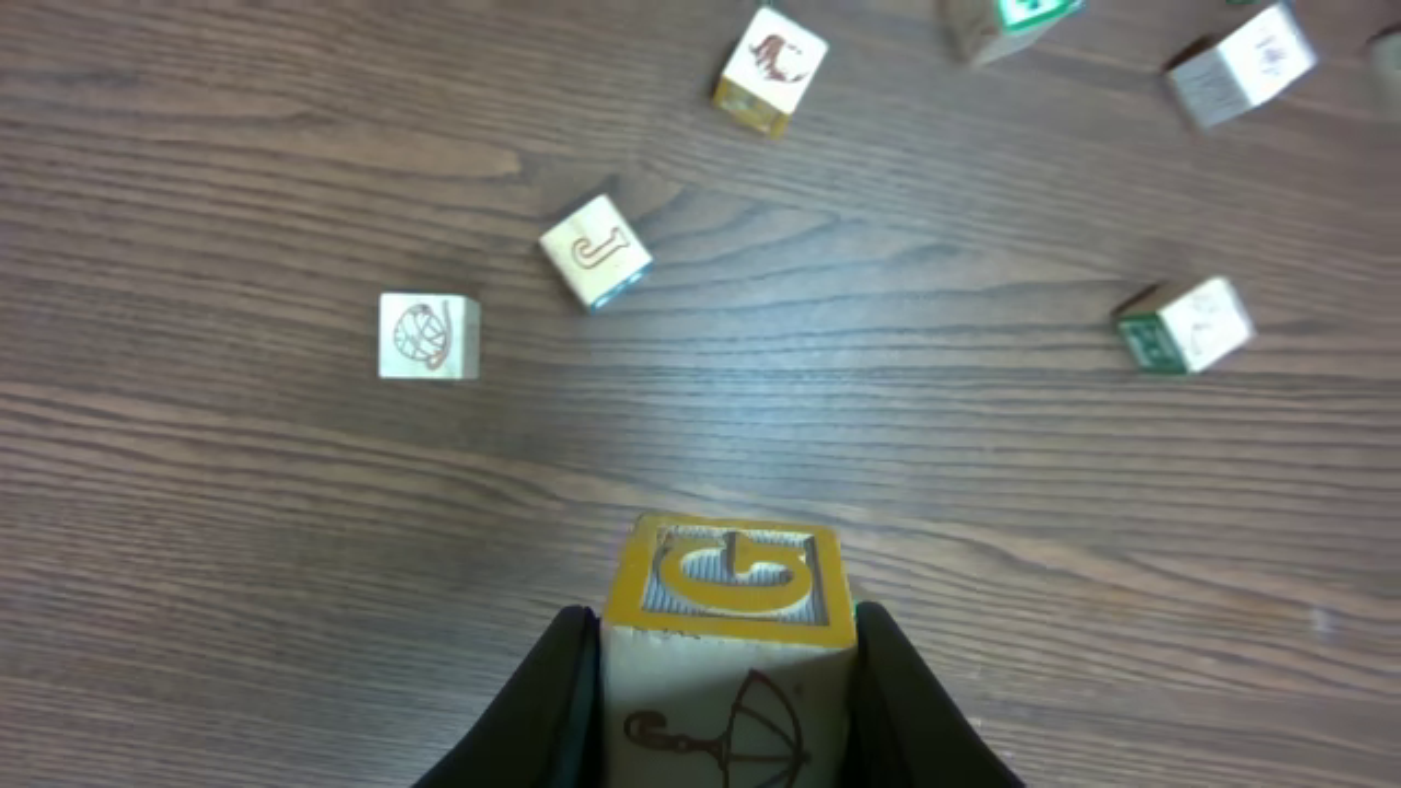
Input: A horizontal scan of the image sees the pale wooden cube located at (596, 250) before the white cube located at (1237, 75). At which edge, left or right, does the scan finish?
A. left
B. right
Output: B
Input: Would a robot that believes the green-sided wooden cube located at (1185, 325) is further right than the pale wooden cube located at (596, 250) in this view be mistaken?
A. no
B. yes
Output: A
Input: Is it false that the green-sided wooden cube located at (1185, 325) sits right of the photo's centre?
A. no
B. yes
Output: A
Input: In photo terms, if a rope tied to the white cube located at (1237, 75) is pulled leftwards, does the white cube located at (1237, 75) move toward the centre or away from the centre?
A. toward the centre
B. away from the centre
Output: A
